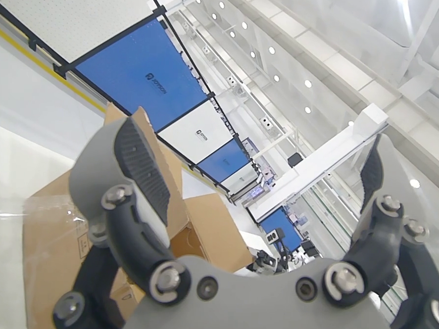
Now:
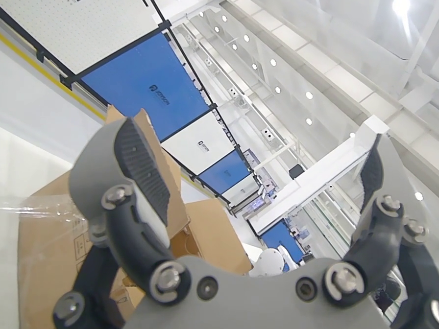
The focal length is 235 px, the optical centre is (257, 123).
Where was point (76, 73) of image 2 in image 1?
[69, 61]
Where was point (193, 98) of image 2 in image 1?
[190, 86]
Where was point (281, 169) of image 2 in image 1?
[280, 157]
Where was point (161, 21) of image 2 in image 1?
[156, 7]
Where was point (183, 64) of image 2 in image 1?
[180, 52]
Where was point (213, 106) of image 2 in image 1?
[211, 95]
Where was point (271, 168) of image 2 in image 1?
[270, 156]
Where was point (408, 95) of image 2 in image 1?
[407, 83]
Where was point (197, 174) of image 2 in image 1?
[196, 162]
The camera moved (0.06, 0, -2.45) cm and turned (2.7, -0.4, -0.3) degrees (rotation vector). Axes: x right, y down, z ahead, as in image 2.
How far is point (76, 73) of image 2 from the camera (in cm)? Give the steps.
Same point in image 1: (69, 61)
Lens distortion: too large to triangulate
Estimated depth ≈ 220.5 cm
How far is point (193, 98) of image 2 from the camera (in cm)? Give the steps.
Same point in image 1: (190, 86)
Lens distortion: small
Without the rotation = (190, 86) rotated by (-2.7, 0.4, 0.3) degrees = (192, 97)
Parallax in x = 192 - 193 = -1 px, too small to triangulate
Estimated depth ≈ 319.9 cm
